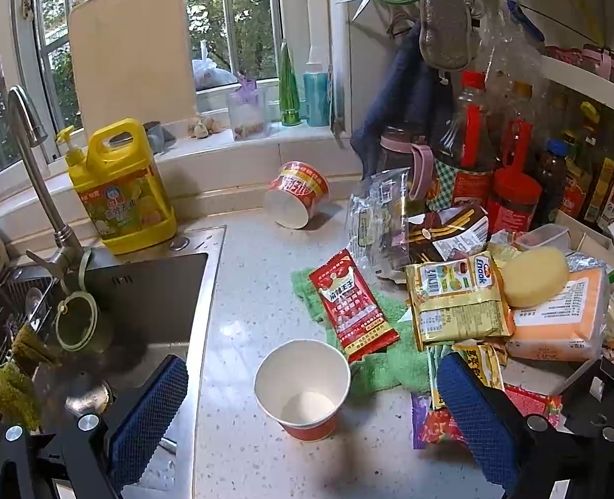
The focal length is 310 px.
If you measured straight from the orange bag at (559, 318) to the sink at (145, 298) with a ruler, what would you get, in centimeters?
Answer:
60.8
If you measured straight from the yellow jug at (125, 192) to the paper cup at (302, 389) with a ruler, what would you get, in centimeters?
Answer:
38.1
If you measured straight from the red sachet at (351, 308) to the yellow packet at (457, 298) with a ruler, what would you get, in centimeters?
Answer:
11.3
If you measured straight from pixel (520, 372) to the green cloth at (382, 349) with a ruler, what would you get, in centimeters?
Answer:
16.6
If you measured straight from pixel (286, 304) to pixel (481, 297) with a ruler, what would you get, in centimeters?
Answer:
22.3
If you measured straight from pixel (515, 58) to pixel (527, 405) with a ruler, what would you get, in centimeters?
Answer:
51.5
